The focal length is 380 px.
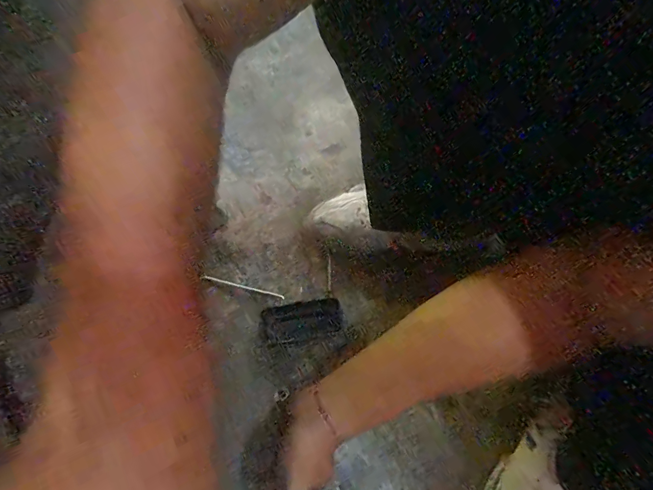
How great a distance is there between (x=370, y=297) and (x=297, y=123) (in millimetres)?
365

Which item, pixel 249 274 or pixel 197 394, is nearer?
pixel 197 394

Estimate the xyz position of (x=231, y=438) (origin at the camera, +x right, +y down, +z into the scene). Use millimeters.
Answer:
(-114, 232, 452)

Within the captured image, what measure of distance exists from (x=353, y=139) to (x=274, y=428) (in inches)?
18.85

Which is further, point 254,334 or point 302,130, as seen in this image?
point 302,130

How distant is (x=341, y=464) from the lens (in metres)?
0.447

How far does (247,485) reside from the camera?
1.428ft

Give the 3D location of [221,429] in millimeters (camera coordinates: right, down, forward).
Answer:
(-127, 222, 453)

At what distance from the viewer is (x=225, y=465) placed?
0.439m

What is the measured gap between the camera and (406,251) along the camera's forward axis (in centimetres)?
50.9

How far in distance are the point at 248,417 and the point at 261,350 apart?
0.269ft

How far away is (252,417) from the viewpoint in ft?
1.533

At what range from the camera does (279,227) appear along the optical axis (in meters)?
0.603

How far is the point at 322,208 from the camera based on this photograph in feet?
1.885

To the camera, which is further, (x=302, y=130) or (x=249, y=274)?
(x=302, y=130)

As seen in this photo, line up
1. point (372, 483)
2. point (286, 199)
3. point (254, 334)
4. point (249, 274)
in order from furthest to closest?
point (286, 199) → point (249, 274) → point (254, 334) → point (372, 483)

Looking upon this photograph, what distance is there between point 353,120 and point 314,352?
1.411ft

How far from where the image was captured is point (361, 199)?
1.855ft

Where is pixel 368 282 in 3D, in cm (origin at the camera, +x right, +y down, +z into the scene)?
(5.9, 5.2, 52.8)

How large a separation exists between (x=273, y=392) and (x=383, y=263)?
0.222 m

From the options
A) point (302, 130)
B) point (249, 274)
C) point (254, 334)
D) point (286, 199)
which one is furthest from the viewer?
point (302, 130)

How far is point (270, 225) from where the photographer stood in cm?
60.4

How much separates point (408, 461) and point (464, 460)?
0.062 metres
